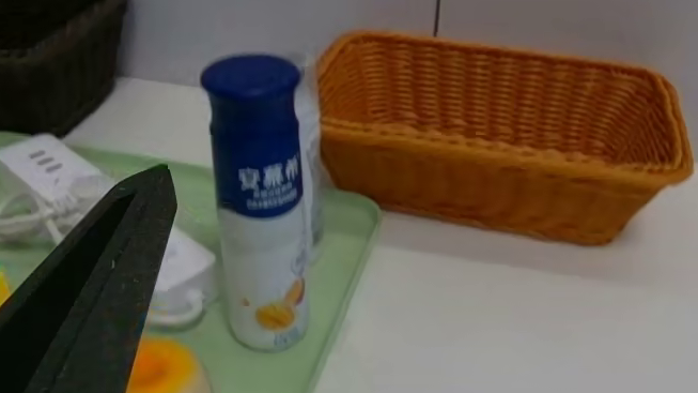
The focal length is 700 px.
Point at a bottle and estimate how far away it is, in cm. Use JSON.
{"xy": [251, 79], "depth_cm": 33.1}
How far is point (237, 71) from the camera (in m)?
0.34
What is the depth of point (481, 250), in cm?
53.1
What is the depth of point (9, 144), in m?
0.60
